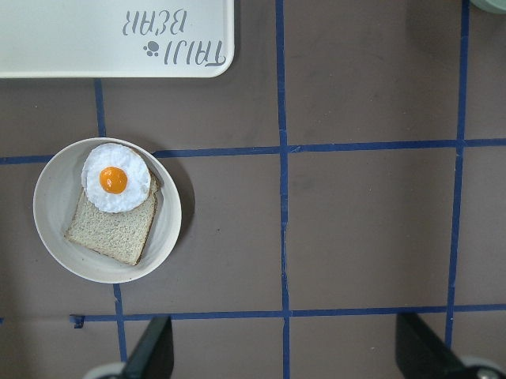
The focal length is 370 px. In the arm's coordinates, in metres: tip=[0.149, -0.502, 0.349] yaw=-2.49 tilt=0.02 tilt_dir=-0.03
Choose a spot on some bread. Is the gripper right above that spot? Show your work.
Bread: at (115, 234)
Going straight down, the gripper lands at: (268, 206)
Gap right in the image: about -0.211 m
Gap up in the image: about -0.034 m
Image right, in the arm's axes = (cos(yaw), sin(yaw)) = (cos(-2.49), sin(-2.49)) = (-0.795, -0.606)
Image up, in the arm's axes = (-sin(yaw), cos(yaw)) = (0.606, -0.795)
Move = gap right * image right + gap up * image up = -0.211 * (-0.795, -0.606) + (-0.034) * (0.606, -0.795) = (0.147, 0.155) m
New position = tip + move = (0.149, -0.502) + (0.147, 0.155) = (0.296, -0.347) m
Distance to move = sqrt(0.147^2 + 0.155^2) = 0.214 m
Lined up (within 0.02 m)? 0.214 >= 0.02, so no
